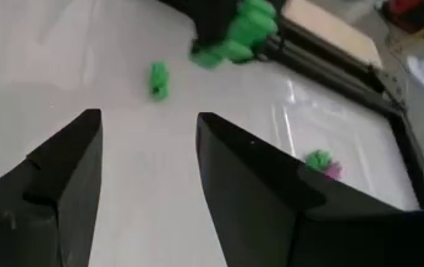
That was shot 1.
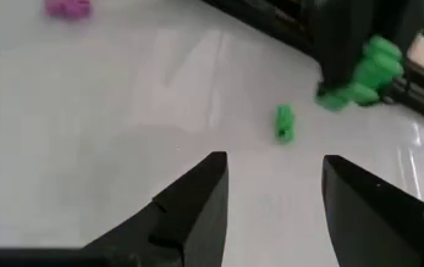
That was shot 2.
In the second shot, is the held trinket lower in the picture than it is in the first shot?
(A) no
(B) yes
(B) yes
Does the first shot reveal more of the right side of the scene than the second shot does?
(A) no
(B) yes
(B) yes
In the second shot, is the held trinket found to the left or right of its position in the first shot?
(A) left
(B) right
(B) right
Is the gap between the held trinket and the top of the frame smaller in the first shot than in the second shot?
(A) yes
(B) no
(A) yes
